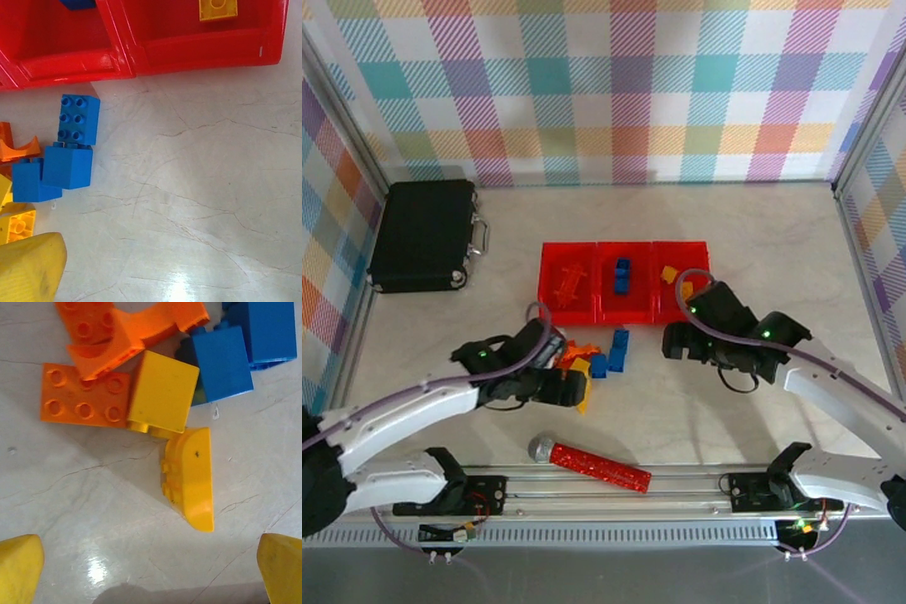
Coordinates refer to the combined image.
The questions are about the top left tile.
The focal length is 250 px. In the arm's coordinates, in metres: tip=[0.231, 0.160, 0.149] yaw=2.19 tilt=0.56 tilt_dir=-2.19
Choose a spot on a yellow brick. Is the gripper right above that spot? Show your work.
Yellow brick: pixel (217, 9)
Where the gripper would land: (217, 198)
Gap right in the image ≈ 0.008 m
Gap up in the image ≈ 0.161 m
Image right, in the arm's axes = (cos(yaw), sin(yaw)) = (cos(2.19), sin(2.19)) = (-0.580, 0.814)
Image up, in the arm's axes = (-sin(yaw), cos(yaw)) = (-0.814, -0.580)
Move = gap right * image right + gap up * image up = 0.008 * (-0.580, 0.814) + 0.161 * (-0.814, -0.580) = (-0.136, -0.087) m
Goal = tip + move = (0.231, 0.160) + (-0.136, -0.087) = (0.095, 0.073) m
Length of the move = sqrt((-0.136)^2 + (-0.087)^2) = 0.161 m
Lined up (within 0.02 m)? 0.161 >= 0.02, so no
